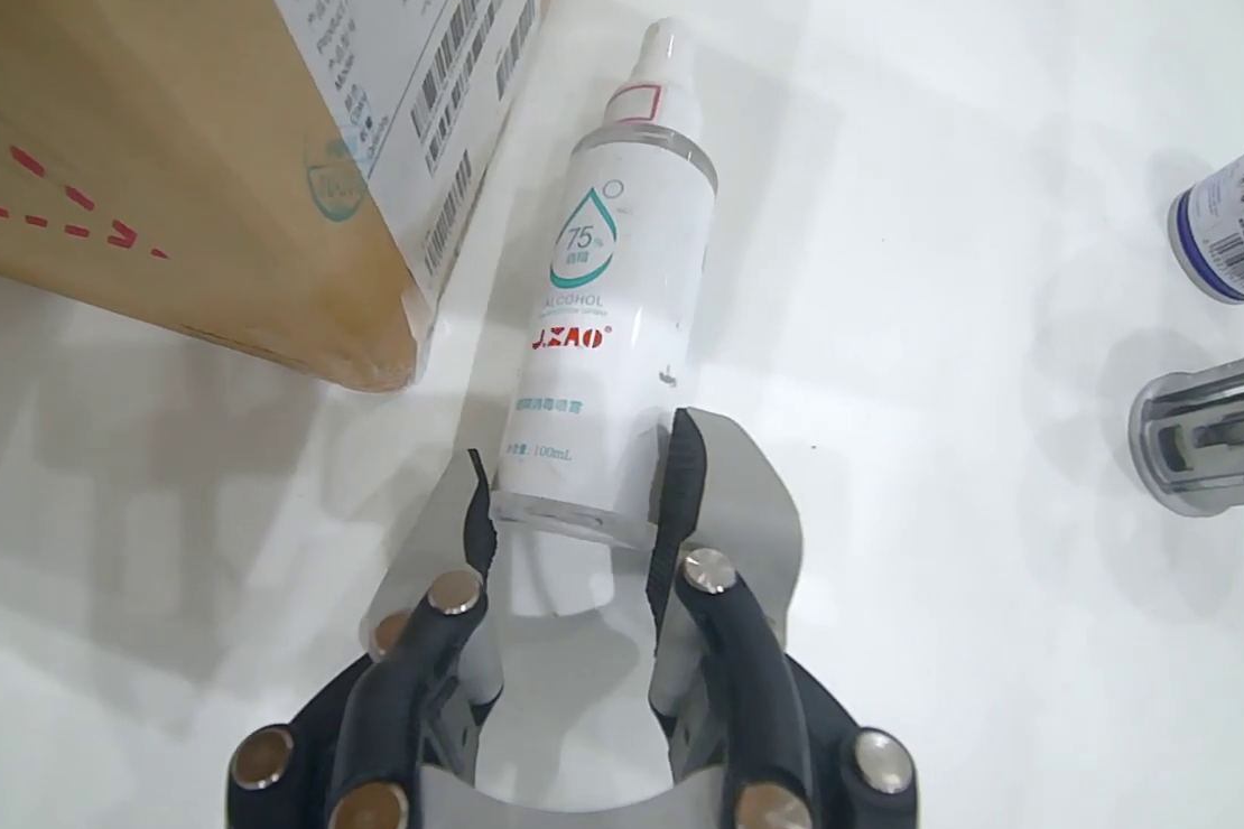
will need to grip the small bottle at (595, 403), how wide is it 3.5 cm
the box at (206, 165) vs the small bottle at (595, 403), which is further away the small bottle
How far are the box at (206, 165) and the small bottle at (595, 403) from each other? 7.1 cm
